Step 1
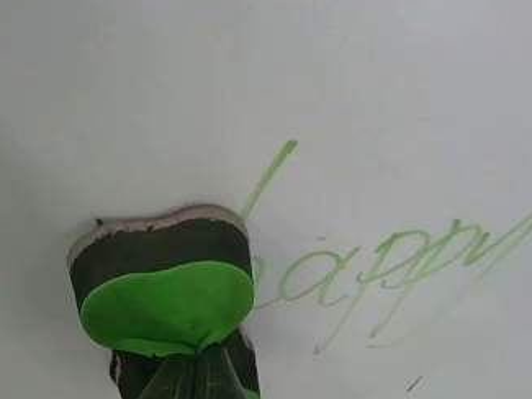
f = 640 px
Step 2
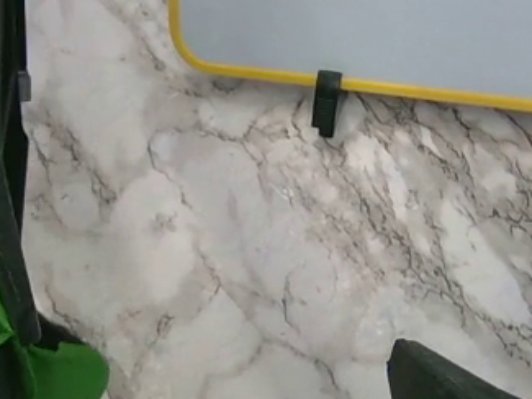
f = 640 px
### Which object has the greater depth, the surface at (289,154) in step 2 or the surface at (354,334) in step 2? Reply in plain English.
Between the surface at (354,334) in step 2 and the surface at (289,154) in step 2, the one that lies farther from the camera is the surface at (289,154) in step 2.

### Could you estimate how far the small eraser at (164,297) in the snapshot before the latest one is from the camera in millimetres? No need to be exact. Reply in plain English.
The estimated depth of the small eraser at (164,297) in the snapshot before the latest one from the camera is 128 millimeters.

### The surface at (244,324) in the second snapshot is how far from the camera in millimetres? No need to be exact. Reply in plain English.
The surface at (244,324) in the second snapshot appears at a camera distance of 345 millimeters.

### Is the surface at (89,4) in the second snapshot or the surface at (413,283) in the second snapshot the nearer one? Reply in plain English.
When the surface at (89,4) in the second snapshot and the surface at (413,283) in the second snapshot are compared by distance to the camera, the closer is the surface at (413,283) in the second snapshot.

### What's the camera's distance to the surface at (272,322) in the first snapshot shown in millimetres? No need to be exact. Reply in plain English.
From where the picture was taken, the surface at (272,322) in the first snapshot shown is about 174 millimeters away.

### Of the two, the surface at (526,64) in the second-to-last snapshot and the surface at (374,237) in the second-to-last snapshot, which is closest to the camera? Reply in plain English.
In the comparison between the surface at (526,64) in the second-to-last snapshot and the surface at (374,237) in the second-to-last snapshot, the closer to the camera is the surface at (526,64) in the second-to-last snapshot.

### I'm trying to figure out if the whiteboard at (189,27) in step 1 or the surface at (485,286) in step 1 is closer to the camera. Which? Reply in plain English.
Depth-wise, of the whiteboard at (189,27) in step 1 and the surface at (485,286) in step 1, the nearer is the whiteboard at (189,27) in step 1.

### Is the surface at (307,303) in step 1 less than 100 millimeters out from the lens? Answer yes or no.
no

